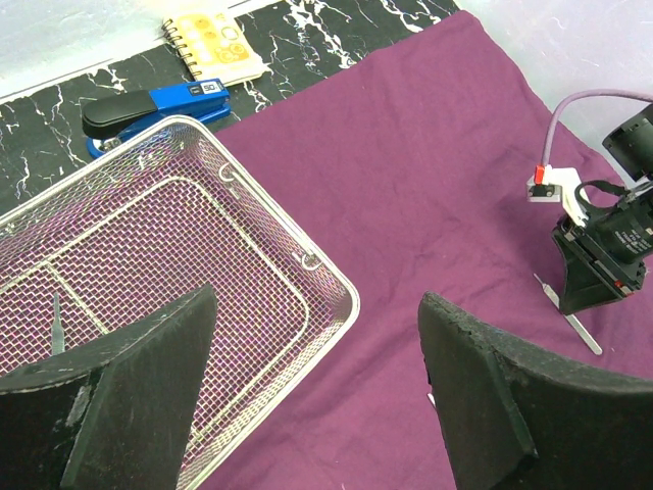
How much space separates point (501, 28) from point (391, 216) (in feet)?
1.335

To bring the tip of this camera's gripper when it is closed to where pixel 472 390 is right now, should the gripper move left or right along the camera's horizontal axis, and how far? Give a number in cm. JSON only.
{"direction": "right", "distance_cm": 3.9}

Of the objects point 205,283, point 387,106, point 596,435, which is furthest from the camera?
point 387,106

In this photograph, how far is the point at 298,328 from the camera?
400mm

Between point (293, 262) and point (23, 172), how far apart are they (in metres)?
0.271

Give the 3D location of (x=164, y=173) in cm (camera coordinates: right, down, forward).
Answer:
(-15.7, -7.6, 40.6)

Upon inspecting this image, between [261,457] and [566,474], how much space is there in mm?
346

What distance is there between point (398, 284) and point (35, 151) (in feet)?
1.290

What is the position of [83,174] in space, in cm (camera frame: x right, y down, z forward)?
(-19.3, -6.0, 32.4)

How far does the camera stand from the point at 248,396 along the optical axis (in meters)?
0.370

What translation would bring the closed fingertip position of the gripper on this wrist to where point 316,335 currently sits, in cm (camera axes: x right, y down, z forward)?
(-0.1, 6.8, 25.1)

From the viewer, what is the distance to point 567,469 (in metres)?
0.062

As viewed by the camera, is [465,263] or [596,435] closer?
[596,435]

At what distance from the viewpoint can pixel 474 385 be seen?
0.309 feet

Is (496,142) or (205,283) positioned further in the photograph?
(496,142)

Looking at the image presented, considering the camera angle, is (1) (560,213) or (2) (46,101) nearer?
(2) (46,101)

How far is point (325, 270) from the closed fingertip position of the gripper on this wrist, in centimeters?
21.3

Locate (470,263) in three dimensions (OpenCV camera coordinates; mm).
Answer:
(183, 19, 481)

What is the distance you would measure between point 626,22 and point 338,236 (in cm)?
47.4

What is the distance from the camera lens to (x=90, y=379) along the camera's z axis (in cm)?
7.0

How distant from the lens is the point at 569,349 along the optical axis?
486 mm

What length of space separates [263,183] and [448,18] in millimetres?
405

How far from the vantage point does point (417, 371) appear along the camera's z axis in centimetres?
42.5

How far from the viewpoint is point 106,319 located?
0.355m

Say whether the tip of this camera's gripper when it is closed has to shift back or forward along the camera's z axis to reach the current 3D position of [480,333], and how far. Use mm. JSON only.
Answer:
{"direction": "back", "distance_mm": 51}

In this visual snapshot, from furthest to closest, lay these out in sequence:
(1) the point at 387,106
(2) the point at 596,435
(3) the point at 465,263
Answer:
(1) the point at 387,106 → (3) the point at 465,263 → (2) the point at 596,435

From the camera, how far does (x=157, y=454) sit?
9.8 centimetres
